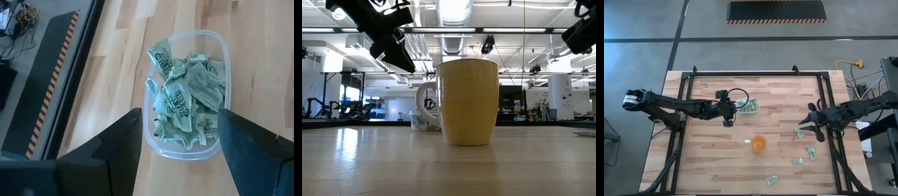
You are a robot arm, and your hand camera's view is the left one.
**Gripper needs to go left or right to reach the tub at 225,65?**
Right, as far as I can tell.

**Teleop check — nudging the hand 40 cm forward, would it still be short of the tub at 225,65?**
no

